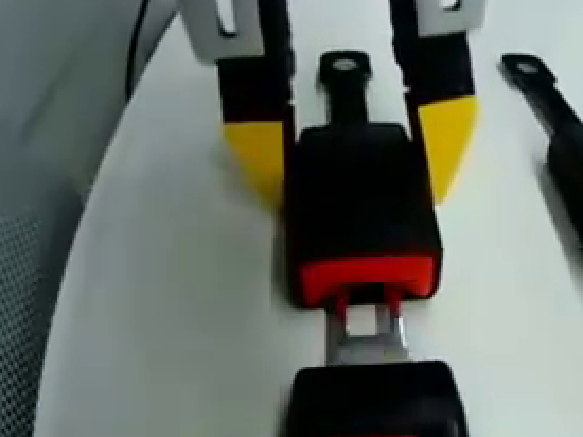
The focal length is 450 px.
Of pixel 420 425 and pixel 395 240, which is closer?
pixel 420 425

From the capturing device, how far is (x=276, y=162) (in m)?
0.160

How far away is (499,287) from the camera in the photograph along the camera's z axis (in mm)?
150

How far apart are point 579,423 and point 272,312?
4.48 inches

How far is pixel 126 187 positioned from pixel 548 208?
19.4 centimetres

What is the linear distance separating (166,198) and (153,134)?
5.1 cm

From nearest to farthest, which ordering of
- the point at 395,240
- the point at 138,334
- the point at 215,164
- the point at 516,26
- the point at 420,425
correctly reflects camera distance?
the point at 420,425
the point at 395,240
the point at 138,334
the point at 215,164
the point at 516,26

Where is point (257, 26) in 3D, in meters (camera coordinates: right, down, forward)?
(-0.012, -0.061, 0.133)

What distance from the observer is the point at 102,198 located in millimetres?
207

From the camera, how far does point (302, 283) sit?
0.145 meters

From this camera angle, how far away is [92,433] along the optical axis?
0.136m

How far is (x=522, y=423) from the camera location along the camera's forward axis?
0.118 meters

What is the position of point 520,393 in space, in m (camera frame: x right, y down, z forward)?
(0.073, 0.057, 0.124)

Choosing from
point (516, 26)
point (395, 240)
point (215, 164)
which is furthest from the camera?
point (516, 26)

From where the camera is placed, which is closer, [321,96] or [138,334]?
[138,334]

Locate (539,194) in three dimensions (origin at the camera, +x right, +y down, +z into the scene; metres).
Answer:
(0.107, -0.012, 0.174)

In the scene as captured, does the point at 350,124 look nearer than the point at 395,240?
No

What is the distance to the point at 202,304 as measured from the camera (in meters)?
0.163

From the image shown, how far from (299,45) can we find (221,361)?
20.0 cm

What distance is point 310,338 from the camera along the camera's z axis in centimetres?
14.9

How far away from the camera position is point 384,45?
0.259m

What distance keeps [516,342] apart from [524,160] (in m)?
0.093

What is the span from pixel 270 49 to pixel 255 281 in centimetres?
8.2
